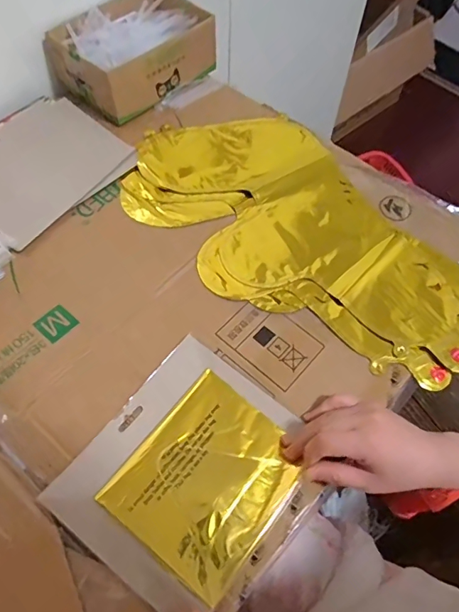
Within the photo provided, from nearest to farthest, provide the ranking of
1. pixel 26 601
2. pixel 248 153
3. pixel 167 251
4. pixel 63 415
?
1. pixel 26 601
2. pixel 63 415
3. pixel 167 251
4. pixel 248 153

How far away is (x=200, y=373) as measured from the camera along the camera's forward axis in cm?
42.5

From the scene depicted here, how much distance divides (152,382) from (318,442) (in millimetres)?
159

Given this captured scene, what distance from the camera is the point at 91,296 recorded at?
1.530ft

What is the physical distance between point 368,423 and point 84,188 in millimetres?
410

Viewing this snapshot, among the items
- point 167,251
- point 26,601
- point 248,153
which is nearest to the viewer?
point 26,601

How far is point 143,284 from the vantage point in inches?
18.60

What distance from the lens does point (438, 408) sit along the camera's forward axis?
65.5 cm

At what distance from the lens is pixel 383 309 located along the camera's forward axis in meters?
0.468

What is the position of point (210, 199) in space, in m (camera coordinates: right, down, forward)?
(-0.022, -0.124, 0.542)

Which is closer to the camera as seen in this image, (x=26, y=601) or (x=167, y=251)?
(x=26, y=601)

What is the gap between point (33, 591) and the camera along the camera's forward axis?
0.328 metres

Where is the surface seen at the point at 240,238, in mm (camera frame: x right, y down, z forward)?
(12, -73, 505)

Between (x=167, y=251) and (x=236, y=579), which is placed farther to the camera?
(x=167, y=251)

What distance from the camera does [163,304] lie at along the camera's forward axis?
461 mm

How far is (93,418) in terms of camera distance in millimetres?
404

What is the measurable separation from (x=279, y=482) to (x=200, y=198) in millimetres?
331

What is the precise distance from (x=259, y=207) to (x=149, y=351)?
0.213 m

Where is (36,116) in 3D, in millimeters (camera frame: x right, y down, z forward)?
(-251, -245, 608)

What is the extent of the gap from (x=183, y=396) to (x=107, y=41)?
1.600 ft

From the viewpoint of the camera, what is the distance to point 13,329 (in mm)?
444

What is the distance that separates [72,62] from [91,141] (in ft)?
0.327
